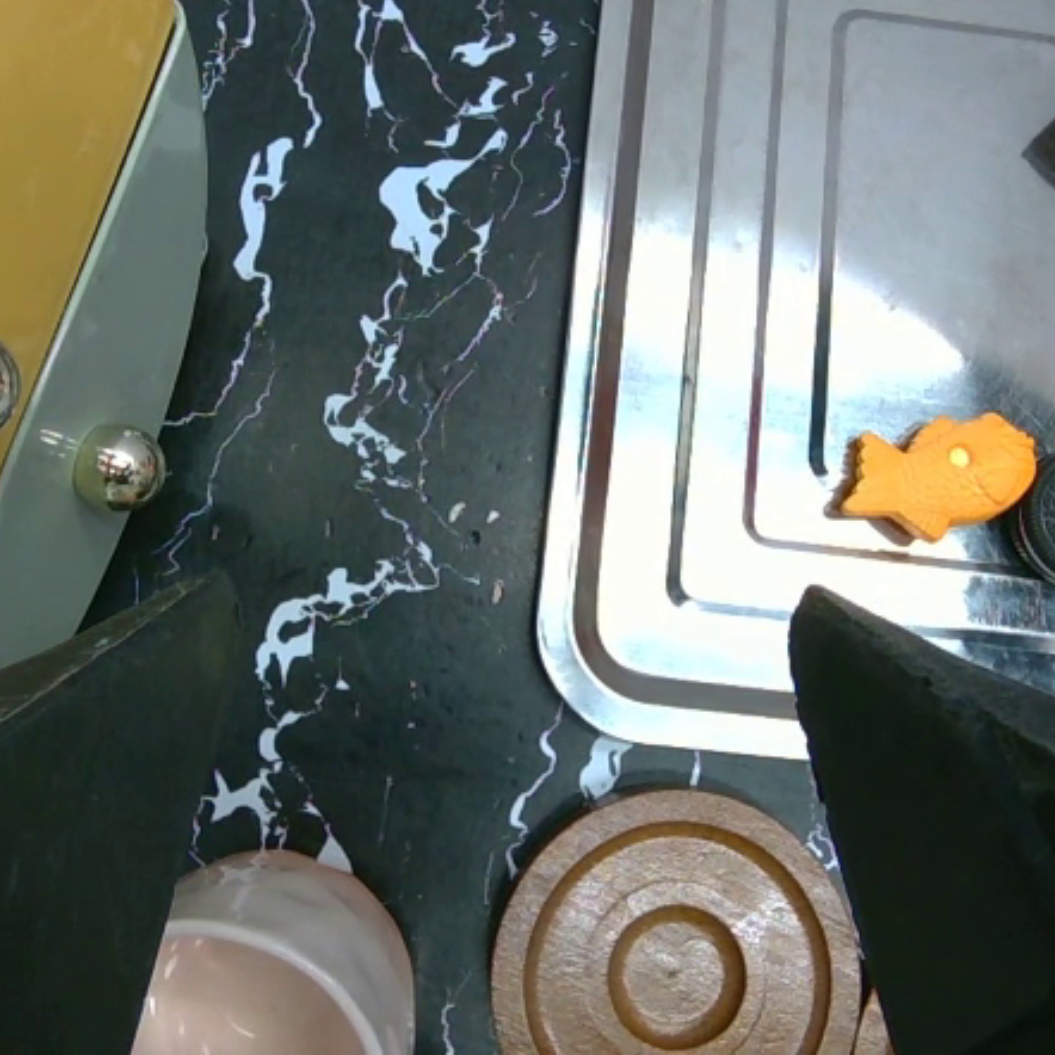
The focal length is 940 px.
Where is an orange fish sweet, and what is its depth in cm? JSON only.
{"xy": [963, 471], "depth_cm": 29.3}
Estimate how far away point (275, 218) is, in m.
0.315
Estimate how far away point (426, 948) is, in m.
0.280
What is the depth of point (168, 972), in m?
0.269
